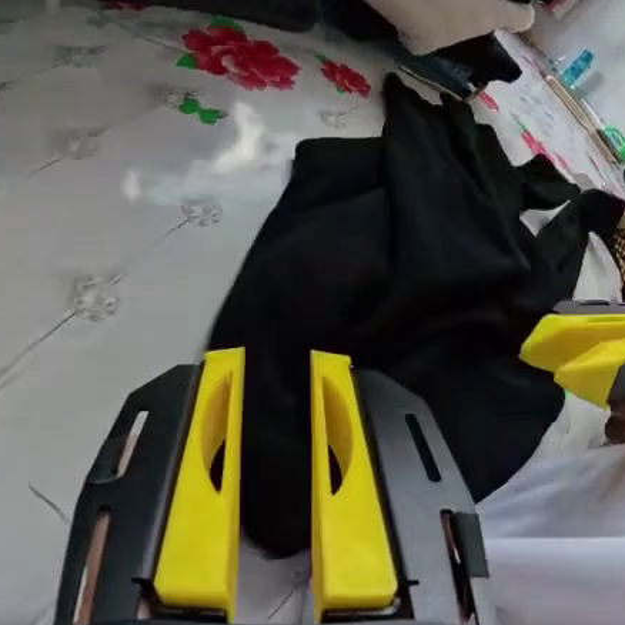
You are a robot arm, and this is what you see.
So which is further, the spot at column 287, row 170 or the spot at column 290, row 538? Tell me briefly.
the spot at column 287, row 170
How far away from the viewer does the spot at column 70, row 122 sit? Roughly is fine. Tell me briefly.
About 0.32 m from the camera.
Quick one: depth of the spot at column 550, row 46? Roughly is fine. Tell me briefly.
About 1.91 m from the camera.
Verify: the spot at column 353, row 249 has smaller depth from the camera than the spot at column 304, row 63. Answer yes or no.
yes
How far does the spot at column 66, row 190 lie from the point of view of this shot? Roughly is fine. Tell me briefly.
Somewhere near 0.30 m.
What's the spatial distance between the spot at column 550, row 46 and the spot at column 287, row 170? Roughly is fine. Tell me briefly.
2.56 m
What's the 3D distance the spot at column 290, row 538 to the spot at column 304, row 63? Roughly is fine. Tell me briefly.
Somewhere around 0.62 m.
